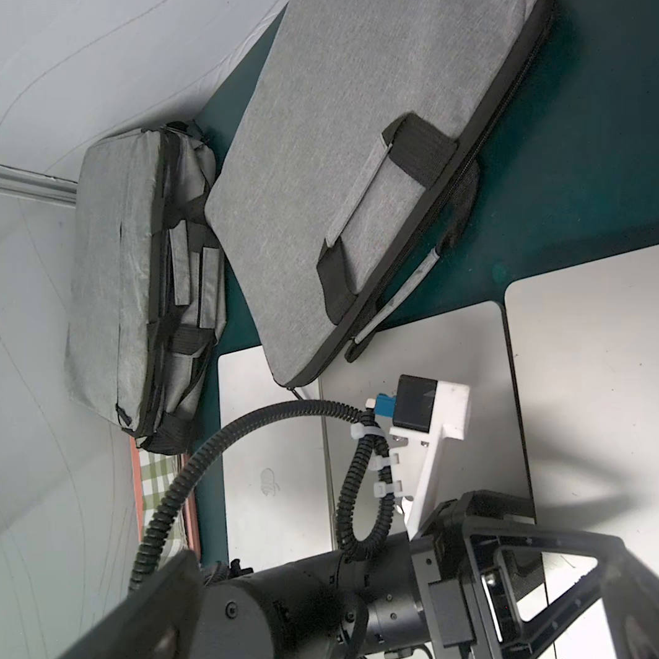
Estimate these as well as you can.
What planar move lines the claw up with the grey bag at (402,57), no forward motion (cm)?
=> right by 0.5 cm, then up by 12.8 cm
